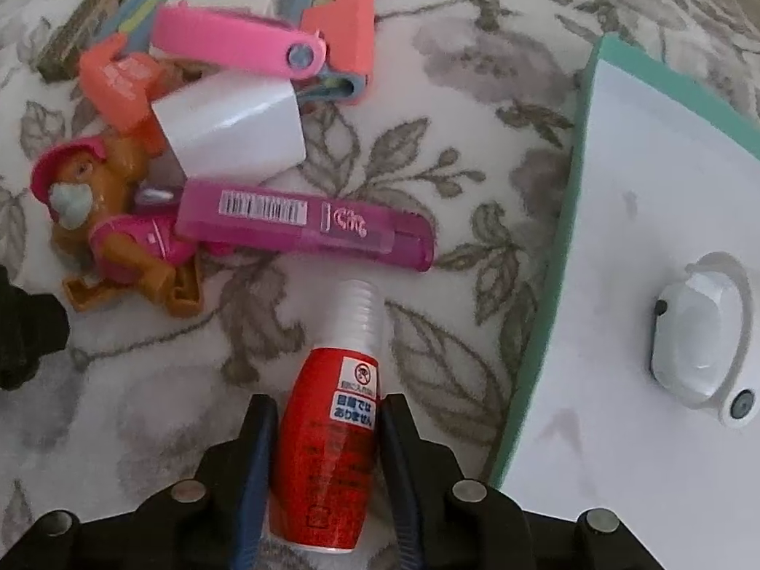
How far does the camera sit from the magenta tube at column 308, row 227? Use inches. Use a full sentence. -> The z-distance from the camera to the magenta tube at column 308, row 227 is 5.2 in.
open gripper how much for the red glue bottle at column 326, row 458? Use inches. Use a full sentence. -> To fit around the red glue bottle at column 326, row 458, the fingers should spread 0.9 in.
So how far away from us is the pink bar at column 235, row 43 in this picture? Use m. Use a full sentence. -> The range from the camera to the pink bar at column 235, row 43 is 0.114 m.
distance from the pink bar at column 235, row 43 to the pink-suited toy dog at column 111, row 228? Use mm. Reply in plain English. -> Straight-line distance, the pink bar at column 235, row 43 to the pink-suited toy dog at column 111, row 228: 68 mm.
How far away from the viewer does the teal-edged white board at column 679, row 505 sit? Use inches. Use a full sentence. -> From the lens, the teal-edged white board at column 679, row 505 is about 4.3 in away.
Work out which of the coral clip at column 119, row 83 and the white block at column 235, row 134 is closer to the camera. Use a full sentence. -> For the coral clip at column 119, row 83 versus the white block at column 235, row 134, closer to the camera is the white block.
